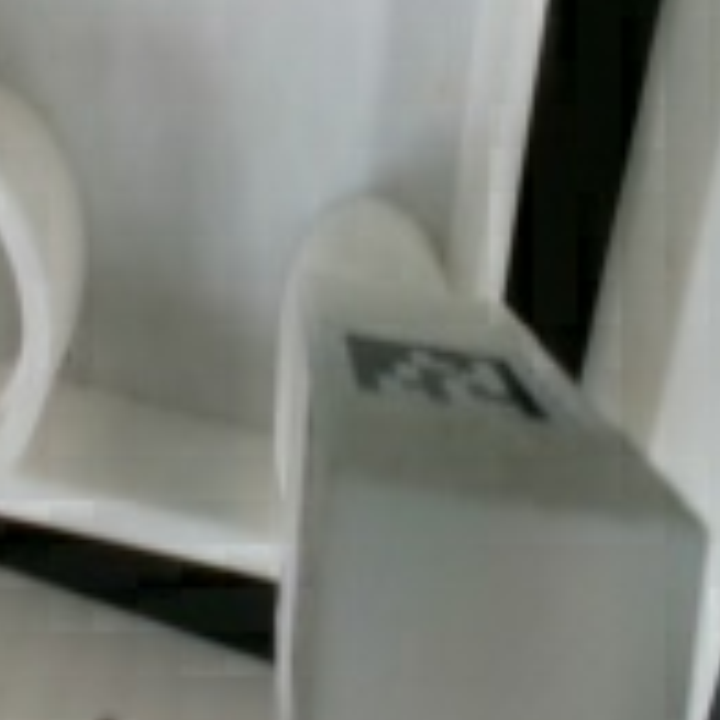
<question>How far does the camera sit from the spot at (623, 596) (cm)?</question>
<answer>6.5</answer>
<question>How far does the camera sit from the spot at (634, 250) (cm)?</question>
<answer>15.0</answer>
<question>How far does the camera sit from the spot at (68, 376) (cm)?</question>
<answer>15.3</answer>
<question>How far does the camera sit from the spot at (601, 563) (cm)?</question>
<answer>6.5</answer>
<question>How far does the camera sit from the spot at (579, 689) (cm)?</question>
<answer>6.6</answer>
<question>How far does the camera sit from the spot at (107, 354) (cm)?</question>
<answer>15.4</answer>
